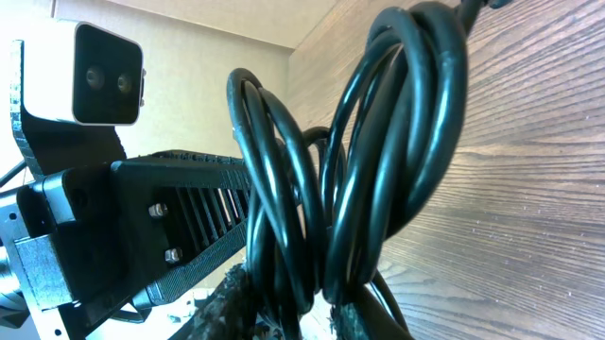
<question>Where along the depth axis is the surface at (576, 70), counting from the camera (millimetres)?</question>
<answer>260mm</answer>
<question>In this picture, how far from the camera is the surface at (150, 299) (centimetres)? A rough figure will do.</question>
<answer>13cm</answer>
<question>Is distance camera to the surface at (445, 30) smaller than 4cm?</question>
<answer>no</answer>
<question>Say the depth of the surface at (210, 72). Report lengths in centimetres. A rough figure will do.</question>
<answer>95cm</answer>
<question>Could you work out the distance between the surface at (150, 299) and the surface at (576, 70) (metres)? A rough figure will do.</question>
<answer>0.36m</answer>
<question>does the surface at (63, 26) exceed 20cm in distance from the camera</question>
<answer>no</answer>
